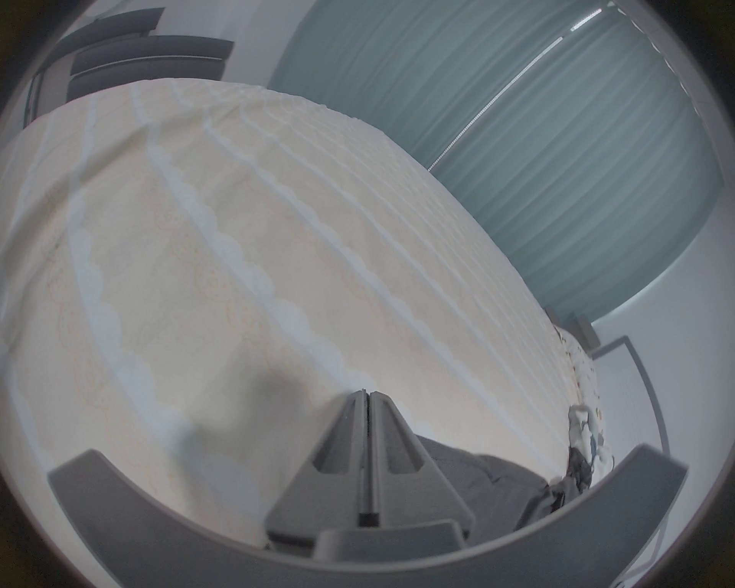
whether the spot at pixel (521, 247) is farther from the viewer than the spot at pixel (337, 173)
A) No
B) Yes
B)
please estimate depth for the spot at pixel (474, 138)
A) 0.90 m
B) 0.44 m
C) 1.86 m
A)
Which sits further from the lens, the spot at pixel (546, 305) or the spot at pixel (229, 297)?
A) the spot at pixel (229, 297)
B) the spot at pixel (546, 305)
B)
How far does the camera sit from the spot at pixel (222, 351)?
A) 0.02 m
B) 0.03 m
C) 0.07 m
C)
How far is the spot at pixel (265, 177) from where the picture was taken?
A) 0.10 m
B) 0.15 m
B)
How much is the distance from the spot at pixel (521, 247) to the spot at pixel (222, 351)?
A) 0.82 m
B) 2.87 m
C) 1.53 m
C)
